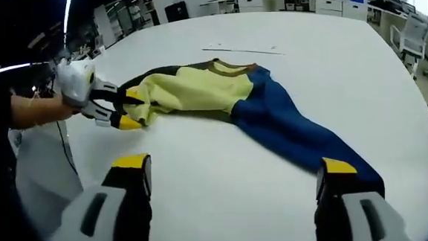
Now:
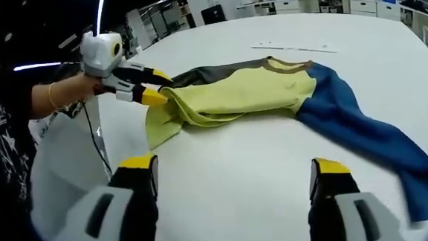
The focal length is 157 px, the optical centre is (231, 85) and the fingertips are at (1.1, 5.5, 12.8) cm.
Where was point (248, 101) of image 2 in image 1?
[186, 102]
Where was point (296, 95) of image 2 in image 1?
[230, 97]
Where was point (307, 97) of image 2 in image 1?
[240, 100]
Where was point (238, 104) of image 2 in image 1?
[178, 105]
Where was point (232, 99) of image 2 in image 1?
[174, 100]
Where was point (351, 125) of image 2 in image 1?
[282, 129]
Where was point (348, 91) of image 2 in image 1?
[282, 95]
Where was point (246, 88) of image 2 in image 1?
[186, 90]
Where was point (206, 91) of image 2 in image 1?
[154, 92]
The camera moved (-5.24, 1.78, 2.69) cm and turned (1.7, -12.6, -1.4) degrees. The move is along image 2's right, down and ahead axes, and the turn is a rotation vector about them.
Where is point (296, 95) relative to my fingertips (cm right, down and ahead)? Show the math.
Match in image 1: (230, 97)
Lens distortion: too large to triangulate
Depth by eye: about 26.5 cm
Right of the camera: about 11.7 cm
Down from the camera: about 1.7 cm
From the fingertips = (right, down, depth) - fingertips = (11.7, 1.7, 26.5) - (1.1, 5.5, 12.8) = (10.6, -3.8, 13.7) cm
Would closing now pinch that exact spot? no
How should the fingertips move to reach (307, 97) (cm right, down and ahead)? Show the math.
Match in image 1: (240, 100)
Lens distortion: too large to triangulate
Depth by eye: about 23.9 cm
Right of the camera: about 12.8 cm
Down from the camera: about 2.0 cm
From the fingertips = (right, down, depth) - fingertips = (12.8, 2.0, 23.9) - (1.1, 5.5, 12.8) = (11.7, -3.5, 11.1) cm
Would closing now pinch that exact spot? no
